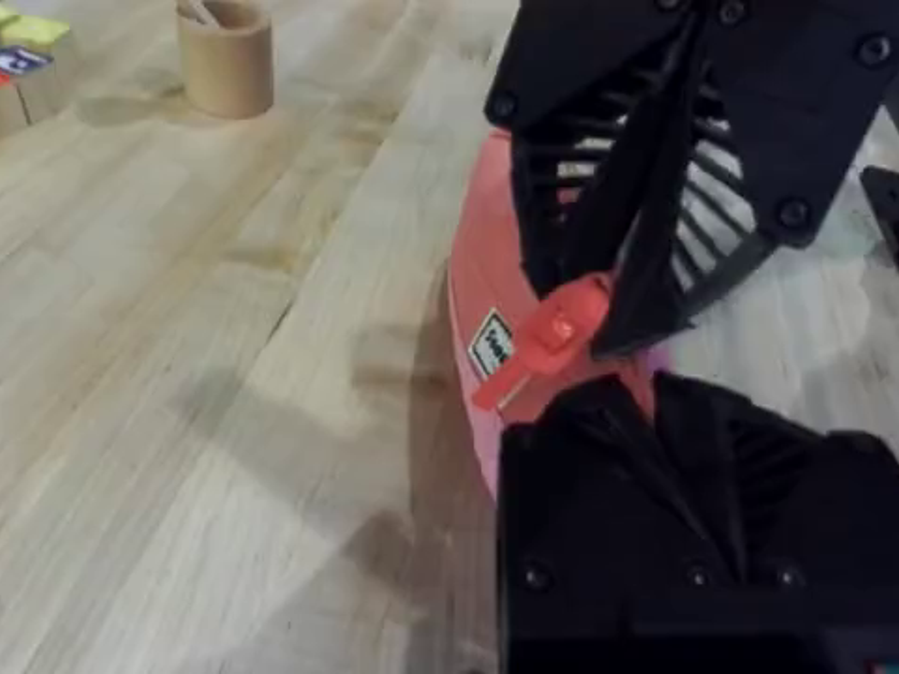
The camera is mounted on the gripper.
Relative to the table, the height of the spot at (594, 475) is 154 millimeters.
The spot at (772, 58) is 203 millimeters above the table.
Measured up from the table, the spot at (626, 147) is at 173 millimeters.
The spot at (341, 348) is 0 millimeters above the table.
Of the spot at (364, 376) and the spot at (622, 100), the spot at (364, 376) is lower.
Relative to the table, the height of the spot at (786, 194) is 183 millimeters.
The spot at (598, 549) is 161 millimeters above the table.
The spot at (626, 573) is 163 millimeters above the table.
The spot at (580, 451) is 152 millimeters above the table.
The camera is 252 millimeters above the table.
